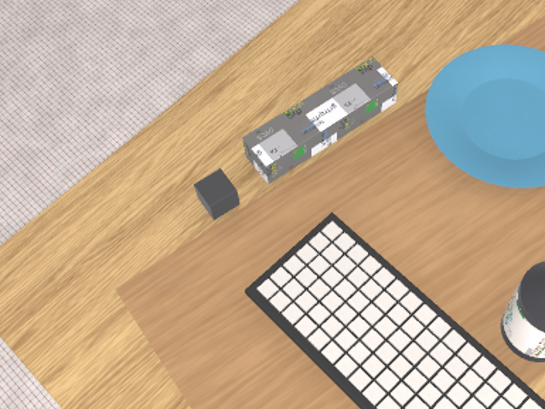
distance camera the surface at column 456, row 389
Reply in plain English. The distance between the lens and the surface at column 456, row 389 is 77.9 cm.
How far off is the cube @ column 217, row 194 from whoever took this picture? Reply in plain English. The range from the camera to the cube @ column 217, row 194 is 87.8 cm.
Which is closest to the camera between the keyboard @ column 442, row 391 and the plate @ column 513, row 116? Reply in plain English. In the depth comparison of the keyboard @ column 442, row 391 and the plate @ column 513, row 116, the closer one is the keyboard.
Report the depth value at the surface at column 520, row 71. Reply in plain English. The camera is separated from the surface at column 520, row 71 by 95.6 cm.
Does the gap between the lens and the box @ column 320, row 119 exceed 40 cm? yes
Let me know whether the surface at column 354, row 106 is farther from the camera than 50 cm. yes
closest to cam between the surface at column 244, row 29 and the surface at column 406, row 324? Reply in plain English. Of the surface at column 244, row 29 and the surface at column 406, row 324, the lower depth value goes to the surface at column 406, row 324.
